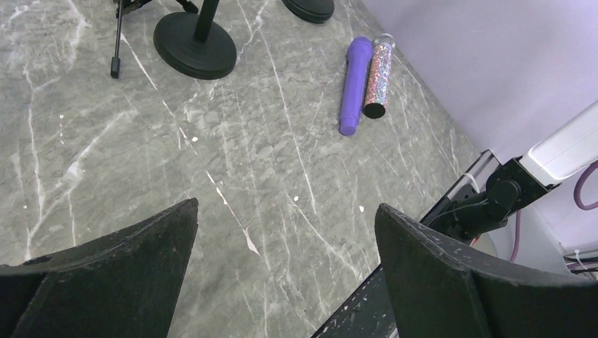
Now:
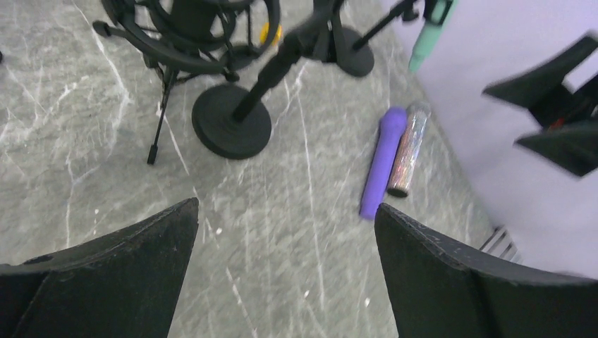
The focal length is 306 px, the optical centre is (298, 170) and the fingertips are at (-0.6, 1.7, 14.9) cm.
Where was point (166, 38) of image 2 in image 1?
out of view
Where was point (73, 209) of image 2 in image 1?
[36, 113]
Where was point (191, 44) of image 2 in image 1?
out of view
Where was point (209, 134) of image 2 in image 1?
[173, 52]
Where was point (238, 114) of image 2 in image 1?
[198, 34]
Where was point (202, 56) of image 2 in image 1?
out of view
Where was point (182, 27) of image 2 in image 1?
out of view
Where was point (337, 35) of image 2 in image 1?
out of view
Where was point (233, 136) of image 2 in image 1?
[197, 55]
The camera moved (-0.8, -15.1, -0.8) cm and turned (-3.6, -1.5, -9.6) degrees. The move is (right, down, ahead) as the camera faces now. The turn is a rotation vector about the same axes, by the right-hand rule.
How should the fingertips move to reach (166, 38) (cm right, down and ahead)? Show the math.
Match in image 1: out of view, so can't triangulate
Depth ≈ 17.1 cm
Right of the camera = (x - centre x) * depth / focal length = (166 - 298) * 17.1 / 306 = -7.4 cm
Down from the camera = (y - centre y) * depth / focal length = (38 - 170) * 17.1 / 306 = -7.4 cm
From the fingertips = (right, down, depth) - fingertips = (-7.4, -7.4, 17.1) - (-0.6, 1.7, 14.9) = (-6.8, -9.1, 2.2) cm
Between the fingers? no
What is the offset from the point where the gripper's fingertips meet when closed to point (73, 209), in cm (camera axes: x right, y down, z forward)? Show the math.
Match in image 1: (36, 113)
Lens distortion: small
Without the rotation = (36, 113) rotated by (3.6, 1.5, 9.6) degrees = (60, 52)
Disparity in y = 52 - 209 = -157 px
Pixels from centre = 52 - 170 = -118 px
Depth = (focal length * move down - pixels from centre * move ahead) / disparity = (306 * (-15.1) - (-118) * (-0.8)) / (-157) = (-4620.6 - 94.4) / (-157) = -4715 / (-157) = 30.0 cm
Right of the camera ≈ -22.4 cm
Down from the camera ≈ 3.8 cm
From the fingertips = (right, down, depth) - fingertips = (-22.4, 3.8, 30.0) - (-0.6, 1.7, 14.9) = (-21.8, 2.1, 15.1) cm
Between the fingers? no
